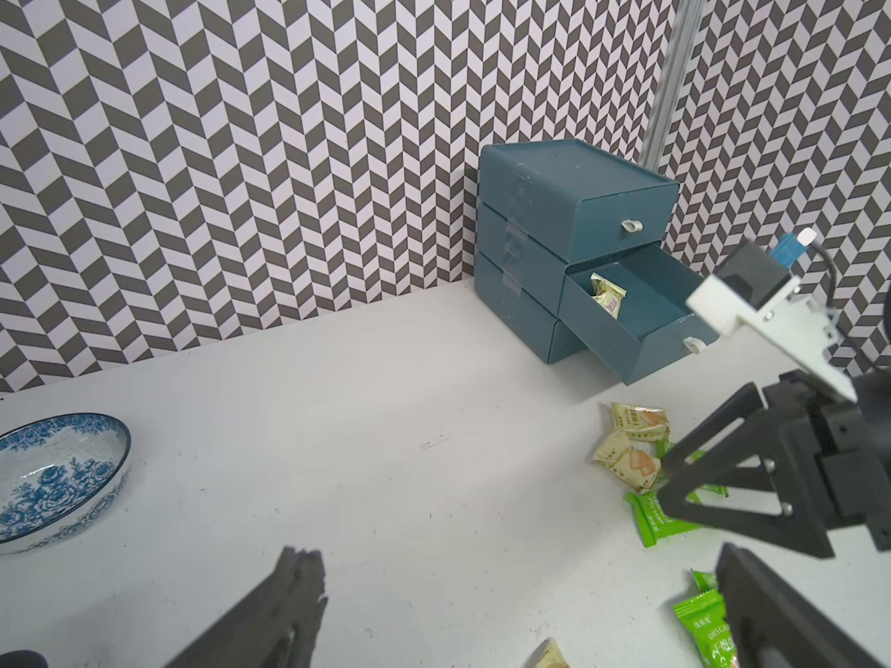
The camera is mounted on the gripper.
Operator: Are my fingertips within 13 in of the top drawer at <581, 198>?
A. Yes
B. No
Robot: B. No
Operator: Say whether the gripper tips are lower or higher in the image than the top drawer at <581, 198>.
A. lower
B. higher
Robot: A. lower
